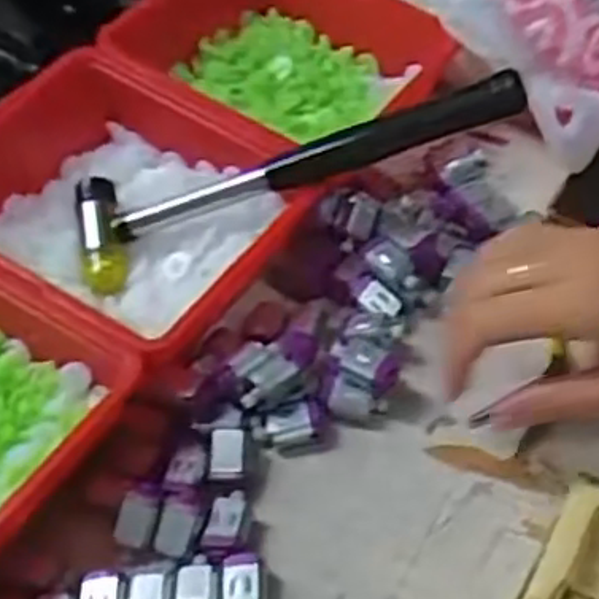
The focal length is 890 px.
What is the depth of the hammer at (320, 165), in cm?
45.6
